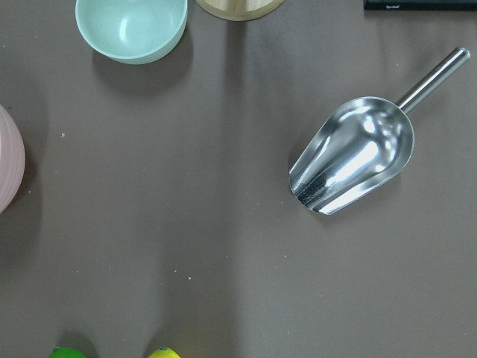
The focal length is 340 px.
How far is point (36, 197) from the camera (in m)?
0.44
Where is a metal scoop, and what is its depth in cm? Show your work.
Position in the image: (354, 164)
Edges: (365, 97), (406, 164)
Size in pixels = √((406 - 365)² + (164 - 97)²) = 79 px
Physical size ≈ 8.7 cm
Distance from the camera = focal length × physical size / size in pixels = 340 × 8.7 / 79 = 37.4 cm
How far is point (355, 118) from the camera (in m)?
0.40
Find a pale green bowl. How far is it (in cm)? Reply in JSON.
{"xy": [130, 27], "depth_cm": 44.9}
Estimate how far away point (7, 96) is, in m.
0.46
